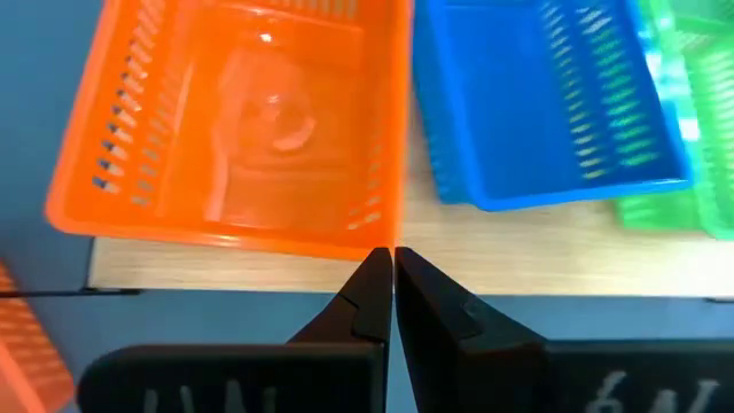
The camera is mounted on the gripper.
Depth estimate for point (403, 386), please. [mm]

approximately 211 mm

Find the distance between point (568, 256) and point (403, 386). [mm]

approximately 118 mm

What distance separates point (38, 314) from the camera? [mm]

approximately 188 mm

